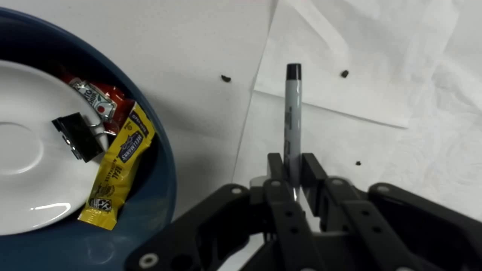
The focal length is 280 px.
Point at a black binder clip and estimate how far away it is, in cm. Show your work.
Location: (78, 137)
Edge pixels: (73, 113), (100, 153)
Size in the image = sqrt((100 - 73)^2 + (153 - 113)^2) = 48 px
True size: about 3.3 cm
Depth = focal length * true size / size in the image = 280 * 3.3 / 48 = 19.2 cm
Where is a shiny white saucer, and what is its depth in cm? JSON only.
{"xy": [37, 188], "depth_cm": 21.1}
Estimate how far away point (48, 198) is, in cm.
21.2
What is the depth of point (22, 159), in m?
0.204
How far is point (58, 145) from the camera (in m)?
0.202
